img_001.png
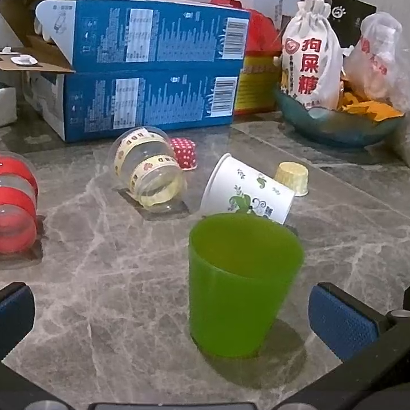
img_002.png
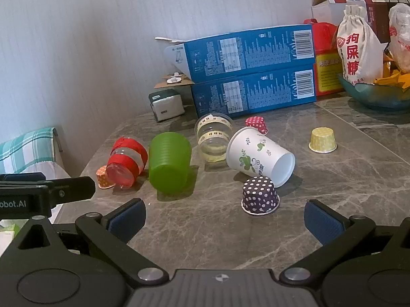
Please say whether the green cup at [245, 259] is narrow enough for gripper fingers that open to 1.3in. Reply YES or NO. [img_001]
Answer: NO.
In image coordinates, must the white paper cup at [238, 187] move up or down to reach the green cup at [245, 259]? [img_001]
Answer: Down.
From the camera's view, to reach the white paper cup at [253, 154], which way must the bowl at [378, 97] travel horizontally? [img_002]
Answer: Left.
